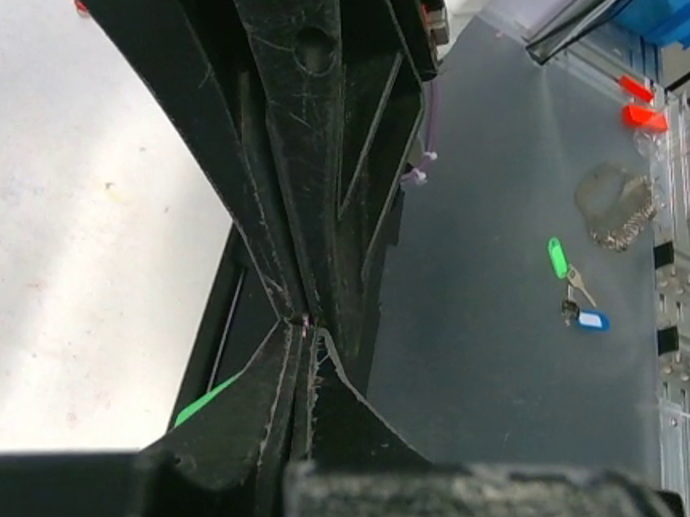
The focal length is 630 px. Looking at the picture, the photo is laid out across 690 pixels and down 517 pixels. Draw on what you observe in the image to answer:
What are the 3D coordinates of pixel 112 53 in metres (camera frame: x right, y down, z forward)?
(-0.206, -0.182, 0.552)

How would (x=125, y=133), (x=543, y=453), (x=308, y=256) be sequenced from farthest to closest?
(x=543, y=453)
(x=125, y=133)
(x=308, y=256)

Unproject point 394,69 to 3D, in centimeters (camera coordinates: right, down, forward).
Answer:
(1.2, -4.8, 16.0)

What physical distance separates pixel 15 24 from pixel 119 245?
0.212 metres

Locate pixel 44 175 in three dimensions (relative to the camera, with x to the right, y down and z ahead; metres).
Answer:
(-0.237, -0.066, 0.486)

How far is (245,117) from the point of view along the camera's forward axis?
0.139 meters

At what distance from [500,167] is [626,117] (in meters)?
0.279

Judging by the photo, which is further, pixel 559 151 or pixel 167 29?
pixel 559 151

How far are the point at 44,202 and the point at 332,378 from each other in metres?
0.443

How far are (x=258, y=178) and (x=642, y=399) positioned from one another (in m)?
0.703

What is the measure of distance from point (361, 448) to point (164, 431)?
1.391 ft

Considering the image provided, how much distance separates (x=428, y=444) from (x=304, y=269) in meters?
0.457

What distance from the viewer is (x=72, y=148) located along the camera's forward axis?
505 mm

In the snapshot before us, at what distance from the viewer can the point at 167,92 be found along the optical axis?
13.4 centimetres

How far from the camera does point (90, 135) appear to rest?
51.6 cm

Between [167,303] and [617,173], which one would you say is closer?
[167,303]

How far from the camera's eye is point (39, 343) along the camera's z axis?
44.3 cm

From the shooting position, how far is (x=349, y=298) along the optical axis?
16.2cm

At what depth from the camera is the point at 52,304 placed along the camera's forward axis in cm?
45.6

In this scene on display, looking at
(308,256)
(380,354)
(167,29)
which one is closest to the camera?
(167,29)

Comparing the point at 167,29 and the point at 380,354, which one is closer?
the point at 167,29

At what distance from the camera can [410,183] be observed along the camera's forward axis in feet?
2.185

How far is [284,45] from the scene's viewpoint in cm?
12.3
